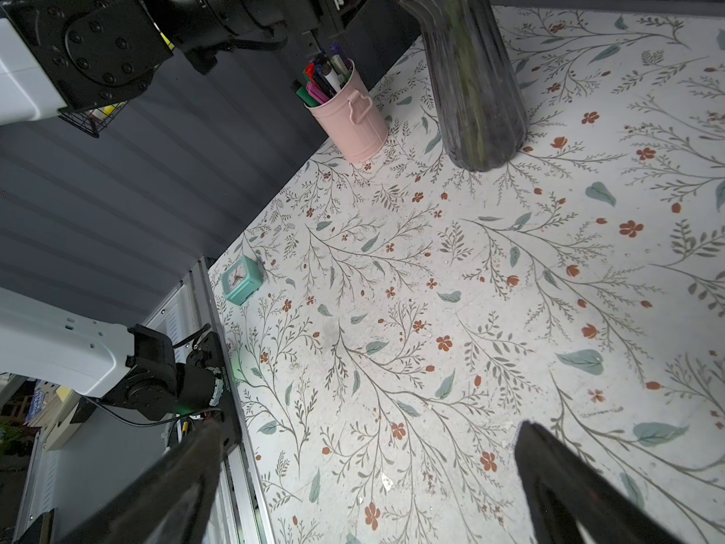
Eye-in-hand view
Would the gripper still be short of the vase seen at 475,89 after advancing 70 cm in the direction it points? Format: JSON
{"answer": false}
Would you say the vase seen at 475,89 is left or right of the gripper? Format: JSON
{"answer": "right"}
